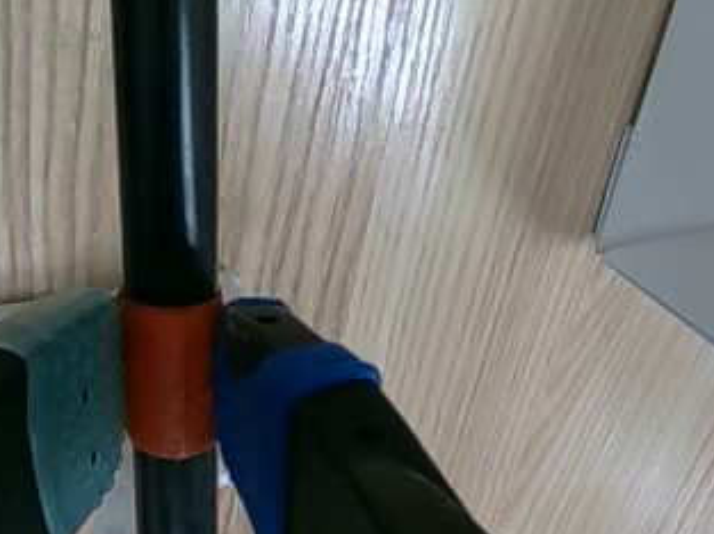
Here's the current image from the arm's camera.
[INFO] the point at column 3, row 103 distance from viewpoint: 15.4 centimetres.
[INFO] depth of the thin black rod at column 165, row 33: 9.0 centimetres.
[INFO] depth to the point at column 468, row 158: 21.1 centimetres.
[INFO] the point at column 78, row 33 or the point at column 614, row 430 in front: The point at column 78, row 33.
[INFO] the point at column 571, row 231 depth value: 24.1 centimetres.
[INFO] camera range to the point at column 571, row 224: 23.9 centimetres.
